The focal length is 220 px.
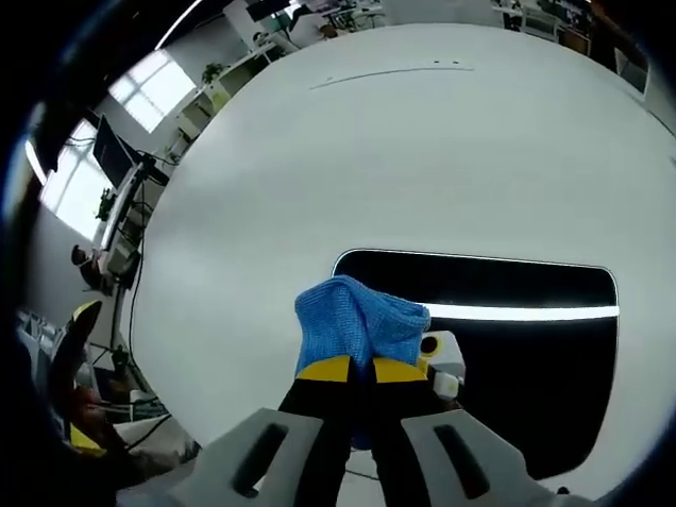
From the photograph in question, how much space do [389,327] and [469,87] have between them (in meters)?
0.330

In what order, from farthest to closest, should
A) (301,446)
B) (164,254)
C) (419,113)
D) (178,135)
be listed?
(178,135), (164,254), (419,113), (301,446)

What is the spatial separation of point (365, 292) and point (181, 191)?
0.468m

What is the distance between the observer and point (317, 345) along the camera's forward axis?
0.113 meters

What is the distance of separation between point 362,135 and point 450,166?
0.344 ft

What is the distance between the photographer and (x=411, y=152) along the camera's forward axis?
19.1cm

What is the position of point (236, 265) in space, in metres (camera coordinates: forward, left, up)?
(0.214, 0.105, -0.012)

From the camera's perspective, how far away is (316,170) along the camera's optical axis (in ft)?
0.739

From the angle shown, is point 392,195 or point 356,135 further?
point 356,135

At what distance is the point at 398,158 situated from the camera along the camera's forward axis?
19.3cm

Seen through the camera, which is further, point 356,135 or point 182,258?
point 182,258

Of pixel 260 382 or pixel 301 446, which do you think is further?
pixel 260 382

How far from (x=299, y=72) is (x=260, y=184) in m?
0.414

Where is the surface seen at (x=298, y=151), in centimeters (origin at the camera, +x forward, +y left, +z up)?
(25.3, 5.0, 12.6)

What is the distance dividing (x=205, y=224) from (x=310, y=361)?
0.252 m

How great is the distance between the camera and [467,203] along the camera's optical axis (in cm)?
15.2

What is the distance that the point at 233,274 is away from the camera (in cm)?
21.1

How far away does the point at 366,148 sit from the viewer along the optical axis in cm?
21.4

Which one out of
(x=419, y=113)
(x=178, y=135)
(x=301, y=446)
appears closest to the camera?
(x=301, y=446)

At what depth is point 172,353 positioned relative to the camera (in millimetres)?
208

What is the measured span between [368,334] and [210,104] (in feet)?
16.917

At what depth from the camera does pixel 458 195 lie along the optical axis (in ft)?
0.518

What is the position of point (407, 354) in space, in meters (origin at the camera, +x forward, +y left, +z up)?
(0.101, -0.035, -0.051)
